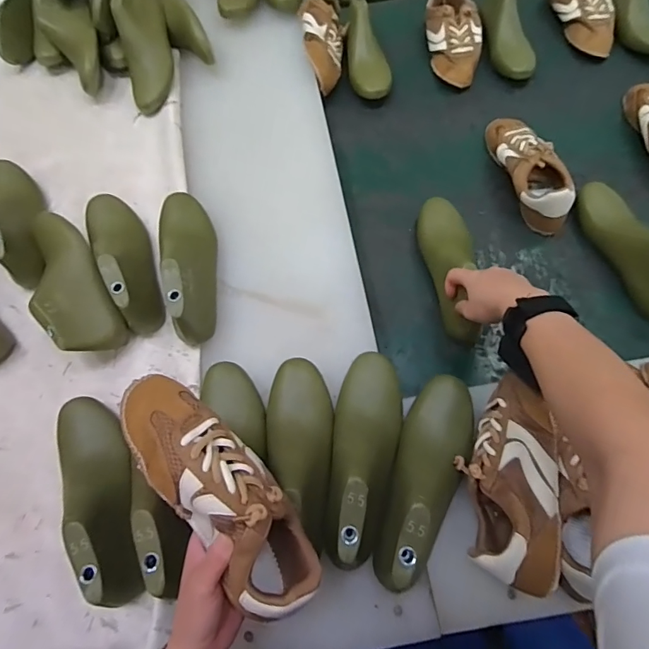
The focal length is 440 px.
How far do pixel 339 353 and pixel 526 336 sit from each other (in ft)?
0.76

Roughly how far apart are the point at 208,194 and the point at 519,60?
1.968 ft

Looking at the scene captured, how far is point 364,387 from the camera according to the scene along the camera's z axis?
0.51 metres

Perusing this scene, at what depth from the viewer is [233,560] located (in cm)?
33.1

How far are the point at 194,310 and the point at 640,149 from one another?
746 millimetres

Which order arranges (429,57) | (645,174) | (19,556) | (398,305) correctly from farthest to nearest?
(429,57) → (645,174) → (398,305) → (19,556)

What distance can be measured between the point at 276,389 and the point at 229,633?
9.26 inches

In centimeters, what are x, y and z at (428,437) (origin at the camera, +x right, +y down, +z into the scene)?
(11.3, 12.2, 47.1)

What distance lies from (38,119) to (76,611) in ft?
2.58

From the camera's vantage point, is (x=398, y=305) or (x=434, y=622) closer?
(x=434, y=622)

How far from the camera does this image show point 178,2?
77.2 centimetres

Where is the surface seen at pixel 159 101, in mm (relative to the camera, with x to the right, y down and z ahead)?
(-278, -376, 736)

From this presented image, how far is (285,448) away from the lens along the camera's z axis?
18.41 inches

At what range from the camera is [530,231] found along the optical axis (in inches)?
26.60

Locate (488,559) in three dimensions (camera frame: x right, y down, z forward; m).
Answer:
(0.156, 0.223, 0.414)

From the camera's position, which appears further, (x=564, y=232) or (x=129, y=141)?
(x=129, y=141)

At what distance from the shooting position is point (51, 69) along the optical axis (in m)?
0.80

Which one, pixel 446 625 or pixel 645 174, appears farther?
pixel 645 174

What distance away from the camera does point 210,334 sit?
563mm

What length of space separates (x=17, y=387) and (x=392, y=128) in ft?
2.31

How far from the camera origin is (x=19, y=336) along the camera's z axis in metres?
0.59

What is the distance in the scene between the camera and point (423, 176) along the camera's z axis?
727 millimetres

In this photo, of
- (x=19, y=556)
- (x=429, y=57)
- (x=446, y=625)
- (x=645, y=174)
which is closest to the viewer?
(x=446, y=625)
